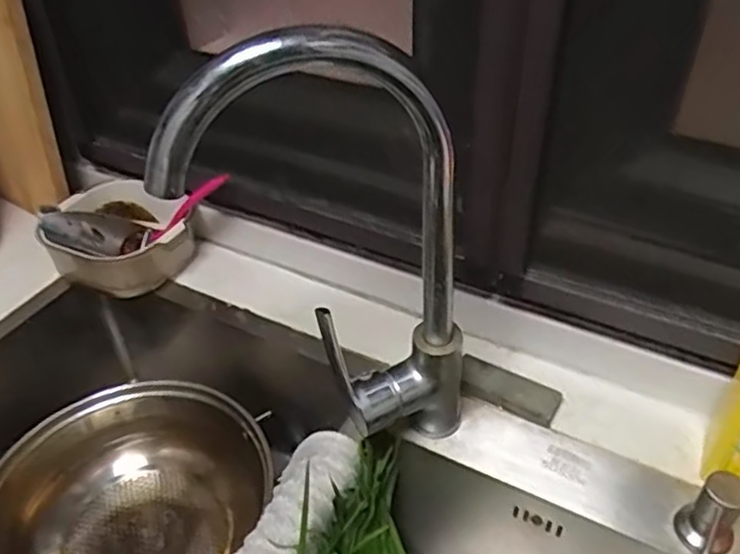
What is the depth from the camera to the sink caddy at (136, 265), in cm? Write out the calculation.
Edges: (35, 236), (194, 236)
Physical span across the line of sight ≈ 18.6 cm
Span in pixels = 194 - 35 = 159 px
Focal length ≈ 670 px
Distance = focal length · physical span / span in pixels = 670 · 18.6 / 159 = 78.4 cm
